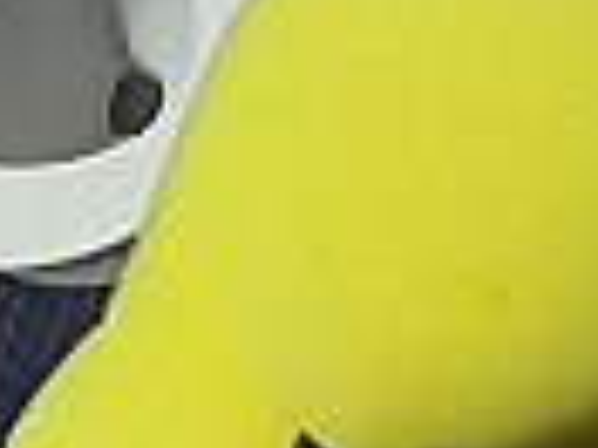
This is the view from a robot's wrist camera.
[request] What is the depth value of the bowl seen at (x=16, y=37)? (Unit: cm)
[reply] It's about 58.2 cm away.
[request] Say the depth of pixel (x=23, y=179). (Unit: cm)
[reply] It's roughly 43.6 cm from the lens.
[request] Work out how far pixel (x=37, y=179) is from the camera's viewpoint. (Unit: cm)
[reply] 43.1 cm from the camera.
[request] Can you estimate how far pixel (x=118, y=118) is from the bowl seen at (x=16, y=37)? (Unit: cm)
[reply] They're about 14.1 cm apart.
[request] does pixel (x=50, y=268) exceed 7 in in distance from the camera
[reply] Yes
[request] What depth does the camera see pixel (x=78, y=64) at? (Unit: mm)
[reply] Around 630 mm.
